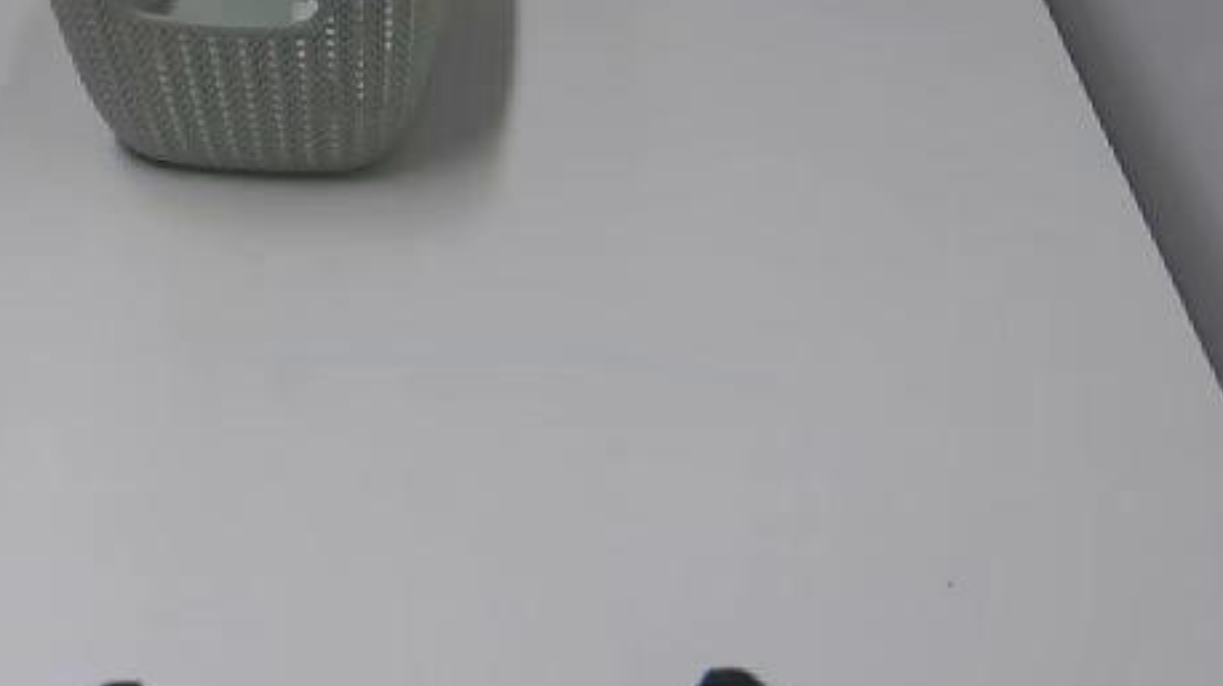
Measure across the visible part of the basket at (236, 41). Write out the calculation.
True size ≈ 13.5 cm
Opposite edges: (68, 44), (436, 44)
Size in the image = 436 − 68 = 368 px
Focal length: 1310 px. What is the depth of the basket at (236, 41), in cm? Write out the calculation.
Depth = focal length × true size ÷ size in the image = 1310 × 13.5 ÷ 368 = 48.1 cm
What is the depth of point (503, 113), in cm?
54.0
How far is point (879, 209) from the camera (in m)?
0.504
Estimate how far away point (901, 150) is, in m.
0.526
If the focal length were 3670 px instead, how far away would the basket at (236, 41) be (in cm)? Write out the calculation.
Depth = focal length × true size ÷ size in the image = 3670 × 13.5 ÷ 368 = 134.6 cm
